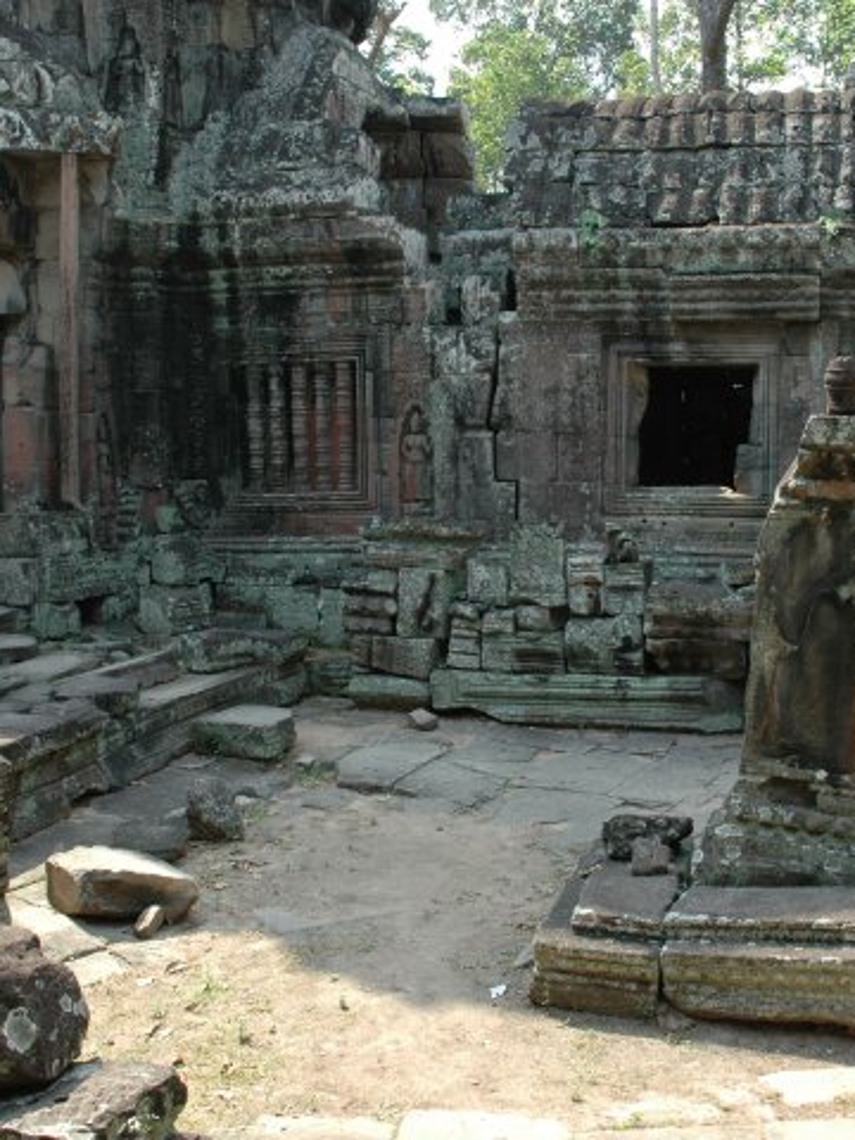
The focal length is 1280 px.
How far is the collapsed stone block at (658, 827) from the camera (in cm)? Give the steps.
Opposite edges: (600, 837), (693, 831)
True size ~ 35.2 cm
Size in the image = sqrt((693 - 600)**2 + (837 - 831)**2) = 93 px
Distance = focal length * true size / size in the image = 1280 * 35.2 / 93 = 484.5 cm
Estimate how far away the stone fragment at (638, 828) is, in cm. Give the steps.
Opposite edges: (600, 836), (693, 828)
True size ~ 35.6 cm
Size in the image = sqrt((693 - 600)**2 + (836 - 828)**2) = 93 px
Distance = focal length * true size / size in the image = 1280 * 35.6 / 93 = 490.0 cm
